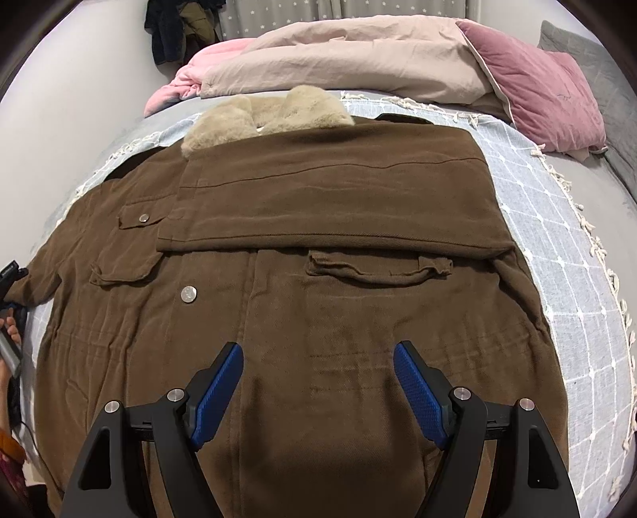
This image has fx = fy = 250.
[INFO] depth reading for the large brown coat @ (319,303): 0.176m
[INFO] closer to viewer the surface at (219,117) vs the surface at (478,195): The surface at (478,195)
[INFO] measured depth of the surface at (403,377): 0.102m
